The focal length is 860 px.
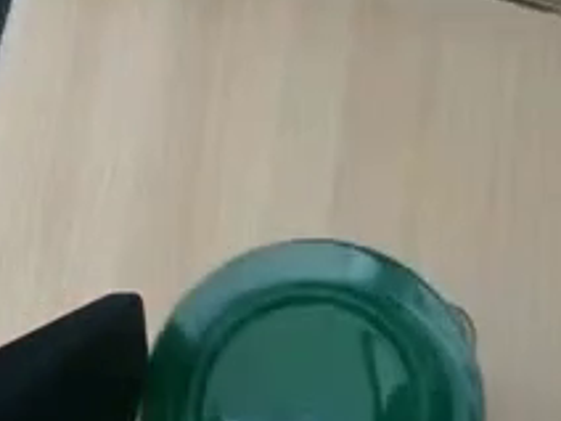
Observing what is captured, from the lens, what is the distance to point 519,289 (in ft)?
0.697

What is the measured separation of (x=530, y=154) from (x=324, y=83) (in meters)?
0.059

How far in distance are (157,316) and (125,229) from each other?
25 mm

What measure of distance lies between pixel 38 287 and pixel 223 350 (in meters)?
0.134

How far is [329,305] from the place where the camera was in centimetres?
11.1

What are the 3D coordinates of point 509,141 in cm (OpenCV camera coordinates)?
(6.1, -1.8, 22.3)

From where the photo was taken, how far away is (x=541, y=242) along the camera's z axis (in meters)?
0.215

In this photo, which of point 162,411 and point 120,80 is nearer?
point 162,411

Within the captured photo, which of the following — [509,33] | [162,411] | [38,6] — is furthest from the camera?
[38,6]

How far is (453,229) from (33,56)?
0.130 meters

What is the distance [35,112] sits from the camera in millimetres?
247

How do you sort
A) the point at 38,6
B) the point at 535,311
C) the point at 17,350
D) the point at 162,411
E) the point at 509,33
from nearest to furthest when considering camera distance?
the point at 17,350, the point at 162,411, the point at 535,311, the point at 509,33, the point at 38,6

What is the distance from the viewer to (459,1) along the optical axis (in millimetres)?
237

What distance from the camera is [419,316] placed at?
10.9cm

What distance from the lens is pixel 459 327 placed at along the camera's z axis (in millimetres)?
109

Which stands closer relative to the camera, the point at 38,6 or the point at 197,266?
the point at 197,266

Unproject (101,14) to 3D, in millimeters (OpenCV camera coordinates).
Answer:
(-51, -57, 252)

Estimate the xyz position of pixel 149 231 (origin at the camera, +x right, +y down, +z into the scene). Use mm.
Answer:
(-34, 5, 232)

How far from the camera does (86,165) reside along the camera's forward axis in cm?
24.0

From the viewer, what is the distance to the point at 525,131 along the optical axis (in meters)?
0.223

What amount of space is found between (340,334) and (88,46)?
0.166m

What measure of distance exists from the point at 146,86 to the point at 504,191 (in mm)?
103

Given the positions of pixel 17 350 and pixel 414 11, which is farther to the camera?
pixel 414 11
